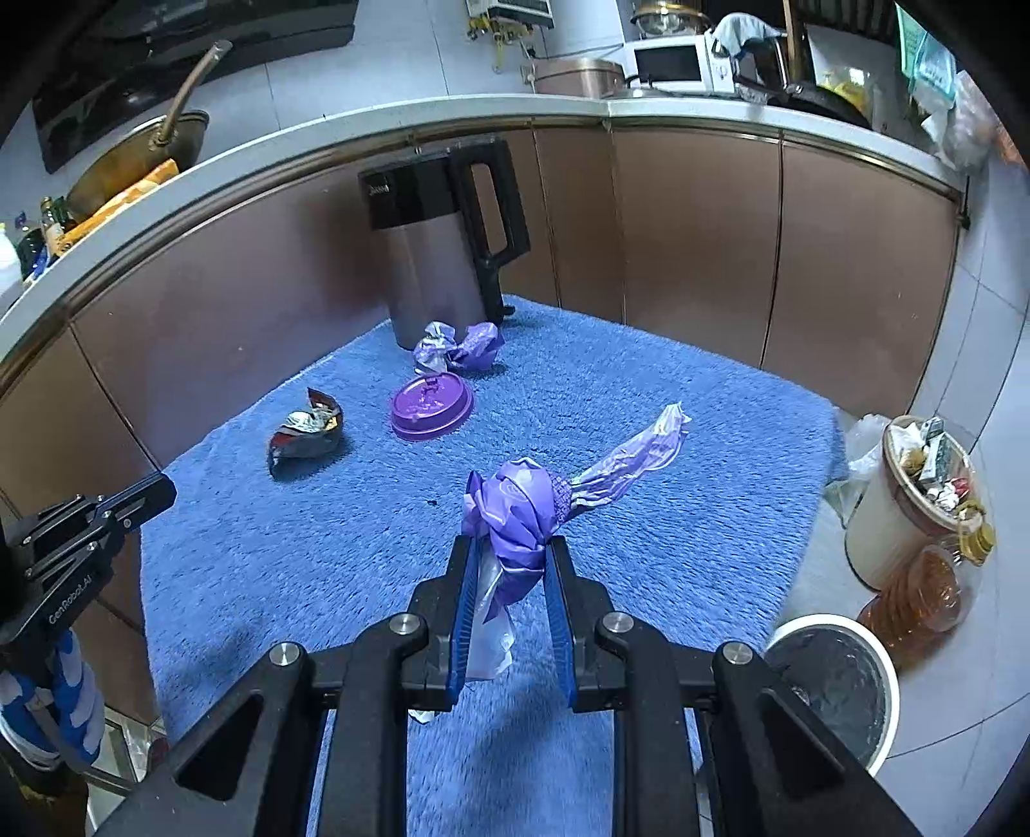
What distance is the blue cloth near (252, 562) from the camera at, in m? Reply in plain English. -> From where the picture was taken, the blue cloth near (252, 562) is about 0.273 meters away.
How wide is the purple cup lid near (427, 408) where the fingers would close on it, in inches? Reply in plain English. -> Side to side, the width of the purple cup lid near (427, 408) is about 3.1 inches.
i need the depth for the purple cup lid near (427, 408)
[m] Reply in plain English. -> Along the camera's viewing axis, the purple cup lid near (427, 408) is 0.353 meters out.
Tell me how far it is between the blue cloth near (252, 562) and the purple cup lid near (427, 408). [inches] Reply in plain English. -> The blue cloth near (252, 562) and the purple cup lid near (427, 408) sit about 8.3 inches from each other.
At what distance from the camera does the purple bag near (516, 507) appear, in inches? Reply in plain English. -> The purple bag near (516, 507) sits 4.4 inches from the camera.
